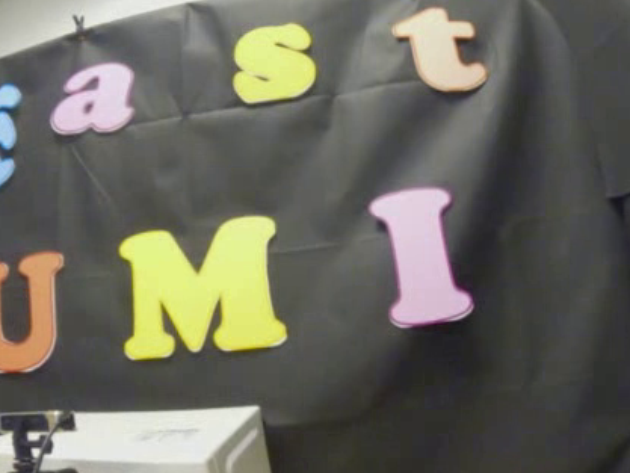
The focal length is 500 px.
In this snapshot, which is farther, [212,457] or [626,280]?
[626,280]

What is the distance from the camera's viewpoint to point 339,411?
90.4 centimetres

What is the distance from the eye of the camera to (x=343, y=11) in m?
1.126

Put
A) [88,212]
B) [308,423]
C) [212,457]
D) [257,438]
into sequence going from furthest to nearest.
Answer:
[88,212]
[308,423]
[257,438]
[212,457]

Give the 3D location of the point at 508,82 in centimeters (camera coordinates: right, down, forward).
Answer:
(42.5, -41.1, 99.2)

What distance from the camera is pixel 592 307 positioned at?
863 millimetres

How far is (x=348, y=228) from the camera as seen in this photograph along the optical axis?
0.994 meters

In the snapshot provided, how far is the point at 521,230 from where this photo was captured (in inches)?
37.41

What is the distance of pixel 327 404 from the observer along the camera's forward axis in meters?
0.910

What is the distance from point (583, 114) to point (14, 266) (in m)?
1.382

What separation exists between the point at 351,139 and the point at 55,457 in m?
0.876

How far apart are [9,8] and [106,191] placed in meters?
1.251

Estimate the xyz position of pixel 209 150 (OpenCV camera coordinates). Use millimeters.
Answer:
(-237, -225, 1067)

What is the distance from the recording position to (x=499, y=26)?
105.1 centimetres

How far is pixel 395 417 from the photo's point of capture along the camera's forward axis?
0.894 metres

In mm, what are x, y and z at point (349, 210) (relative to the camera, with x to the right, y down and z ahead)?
(71, -61, 1001)

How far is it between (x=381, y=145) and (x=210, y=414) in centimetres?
70.4

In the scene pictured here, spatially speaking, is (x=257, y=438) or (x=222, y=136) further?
(x=222, y=136)

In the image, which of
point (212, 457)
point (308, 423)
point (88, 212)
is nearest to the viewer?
point (212, 457)

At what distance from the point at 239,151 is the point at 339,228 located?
0.980 ft

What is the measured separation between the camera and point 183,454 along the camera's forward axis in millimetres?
543

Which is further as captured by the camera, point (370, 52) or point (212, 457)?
point (370, 52)

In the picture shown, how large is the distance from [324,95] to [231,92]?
0.215 metres
